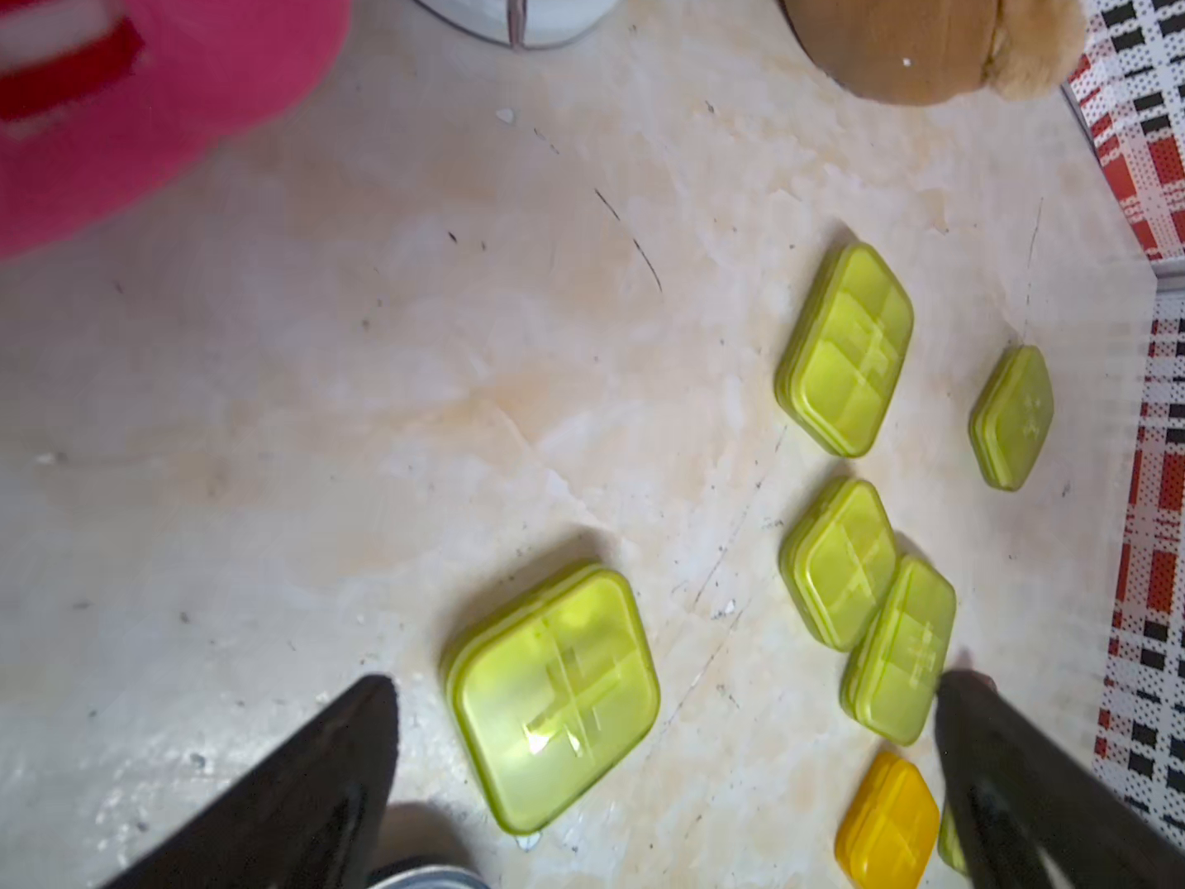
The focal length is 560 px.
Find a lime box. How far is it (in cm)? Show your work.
Location: (554, 695)
Endpoints: (465, 739), (651, 660)
Size in the image = √((651 − 465)² + (739 − 660)²) = 202 px
Physical size ≈ 7.2 cm
Distance from the camera = focal length × physical size ÷ size in the image = 560 × 7.2 ÷ 202 = 20.0 cm
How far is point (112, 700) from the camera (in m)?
0.142
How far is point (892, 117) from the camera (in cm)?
34.1
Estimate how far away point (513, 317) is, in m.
0.201
